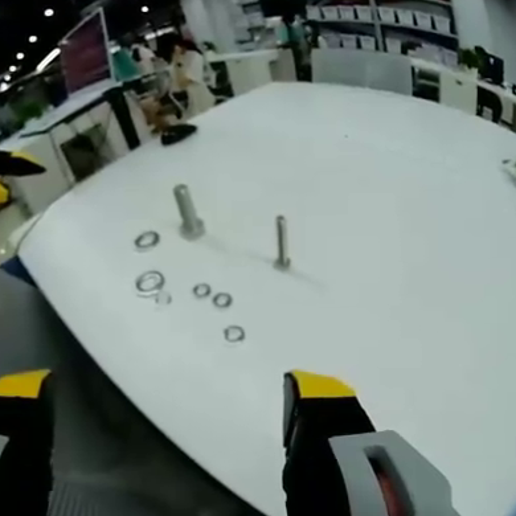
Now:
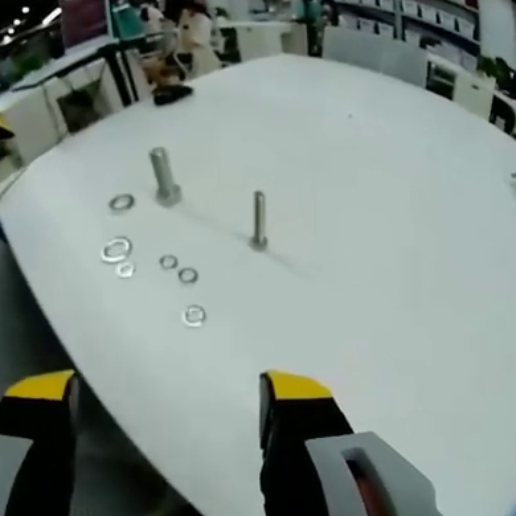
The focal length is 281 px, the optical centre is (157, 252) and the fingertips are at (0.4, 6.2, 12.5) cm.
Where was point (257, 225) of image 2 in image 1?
[280, 248]
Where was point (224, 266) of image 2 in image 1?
[254, 289]
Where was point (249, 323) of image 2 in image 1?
[284, 336]
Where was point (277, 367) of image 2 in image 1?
[303, 368]
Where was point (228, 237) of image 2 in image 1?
[254, 262]
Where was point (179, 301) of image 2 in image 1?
[217, 323]
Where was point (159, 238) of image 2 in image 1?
[189, 269]
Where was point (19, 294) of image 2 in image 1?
[53, 332]
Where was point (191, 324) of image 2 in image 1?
[231, 343]
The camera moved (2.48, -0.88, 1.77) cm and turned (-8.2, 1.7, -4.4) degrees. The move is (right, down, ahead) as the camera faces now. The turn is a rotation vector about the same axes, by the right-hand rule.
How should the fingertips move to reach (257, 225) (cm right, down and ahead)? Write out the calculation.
In image 1: (280, 248)
Lens distortion: too large to triangulate
Depth ≈ 23.7 cm
Right of the camera ≈ 8.9 cm
Down from the camera ≈ -2.4 cm
From the fingertips = (right, down, depth) − fingertips = (8.9, -2.4, 23.7) − (0.4, 6.2, 12.5) = (8.5, -8.6, 11.2) cm
Between the fingers? no
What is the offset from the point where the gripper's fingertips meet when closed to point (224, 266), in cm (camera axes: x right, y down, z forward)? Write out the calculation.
In image 1: (254, 289)
Lens distortion: too large to triangulate
Depth ≈ 25.1 cm
Right of the camera = (x − centre x) × depth ÷ focal length = (224 − 157) × 25.1 ÷ 281 = 6.0 cm
Down from the camera = (y − centre y) × depth ÷ focal length = (266 − 252) × 25.1 ÷ 281 = 1.3 cm
From the fingertips = (right, down, depth) − fingertips = (6.0, 1.3, 25.1) − (0.4, 6.2, 12.5) = (5.6, -4.9, 12.6) cm
Between the fingers? no
